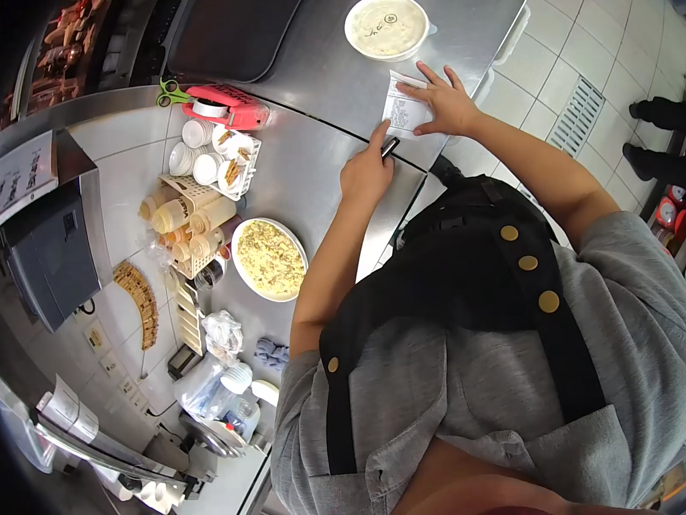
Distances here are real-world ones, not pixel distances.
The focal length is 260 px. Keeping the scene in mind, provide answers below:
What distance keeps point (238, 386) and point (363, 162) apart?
101.3cm

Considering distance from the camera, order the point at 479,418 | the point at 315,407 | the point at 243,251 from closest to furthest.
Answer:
the point at 479,418 → the point at 315,407 → the point at 243,251

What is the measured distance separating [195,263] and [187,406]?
70.4 centimetres

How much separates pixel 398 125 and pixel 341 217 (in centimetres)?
21.3

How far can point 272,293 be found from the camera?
0.72 metres

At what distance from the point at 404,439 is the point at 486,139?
1.264 ft

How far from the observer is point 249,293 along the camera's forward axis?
44.46 inches

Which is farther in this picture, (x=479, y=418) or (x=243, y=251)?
(x=243, y=251)

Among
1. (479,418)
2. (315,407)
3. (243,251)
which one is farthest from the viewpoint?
(243,251)

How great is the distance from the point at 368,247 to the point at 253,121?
1.212ft

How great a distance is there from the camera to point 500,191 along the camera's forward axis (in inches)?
15.29

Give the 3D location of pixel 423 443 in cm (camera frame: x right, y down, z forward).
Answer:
(4.6, 11.5, 12.7)

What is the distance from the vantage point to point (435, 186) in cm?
115.4

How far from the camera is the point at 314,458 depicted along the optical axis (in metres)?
0.18

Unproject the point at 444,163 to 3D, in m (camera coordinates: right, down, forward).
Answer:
(0.471, -0.449, 1.132)

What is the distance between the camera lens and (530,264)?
0.16 m

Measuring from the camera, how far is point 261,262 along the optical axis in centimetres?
64.6

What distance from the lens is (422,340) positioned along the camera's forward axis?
0.640ft

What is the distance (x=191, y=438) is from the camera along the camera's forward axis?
132.9 centimetres

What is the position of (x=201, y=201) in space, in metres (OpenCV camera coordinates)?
(-0.338, -0.130, 0.550)

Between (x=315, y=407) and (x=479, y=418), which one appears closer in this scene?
(x=479, y=418)

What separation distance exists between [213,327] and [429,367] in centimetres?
90.5
